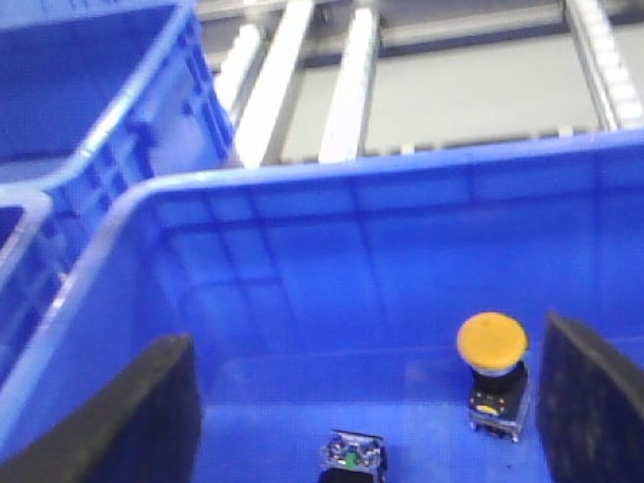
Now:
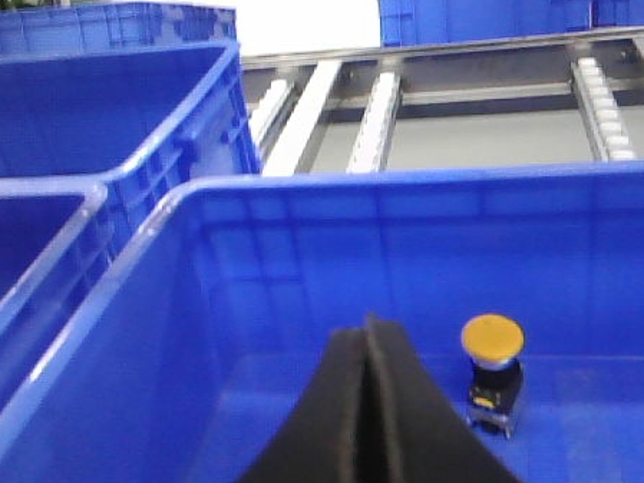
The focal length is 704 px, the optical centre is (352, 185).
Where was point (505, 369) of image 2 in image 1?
[508, 373]
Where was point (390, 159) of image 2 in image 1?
[373, 113]
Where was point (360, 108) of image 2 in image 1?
[338, 53]
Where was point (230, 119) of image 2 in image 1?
[191, 88]
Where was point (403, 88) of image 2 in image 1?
[382, 26]
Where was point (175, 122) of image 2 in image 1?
[125, 107]
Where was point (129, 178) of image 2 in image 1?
[77, 180]
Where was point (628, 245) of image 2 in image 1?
[639, 223]
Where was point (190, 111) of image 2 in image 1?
[142, 89]
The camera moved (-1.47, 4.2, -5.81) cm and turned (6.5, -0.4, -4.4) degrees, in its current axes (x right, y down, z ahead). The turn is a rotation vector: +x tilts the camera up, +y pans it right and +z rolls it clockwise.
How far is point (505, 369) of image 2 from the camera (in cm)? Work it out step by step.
Same point in image 1: (508, 373)
Lens distortion: small
With the camera's turn undone = (508, 373) rotated by (-6.5, 0.4, 4.4) degrees = (501, 474)
Shift in y = 474 - 369 = 105 px
Pixels from centre = 474 - 185 = 289 px
Depth = (focal length · move down - pixels from centre · move ahead) / shift = (704 · 4.2 - 289 · (-5.81)) / 105 = (2956.8 - (-1679.09)) / 105 = 4635.89 / 105 = 44.2 cm
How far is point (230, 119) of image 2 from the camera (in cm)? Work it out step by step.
Same point in image 1: (191, 88)
Lens distortion: small
With the camera's turn undone = (191, 88) rotated by (-6.5, 0.4, 4.4) degrees = (203, 157)
Shift in y = 157 - 119 = 38 px
Pixels from centre = 157 - 185 = -28 px
Depth = (focal length · move down - pixels from centre · move ahead) / shift = (704 · 4.2 - (-28) · (-5.81)) / 38 = (2956.8 - 162.68) / 38 = 2794.12 / 38 = 73.5 cm
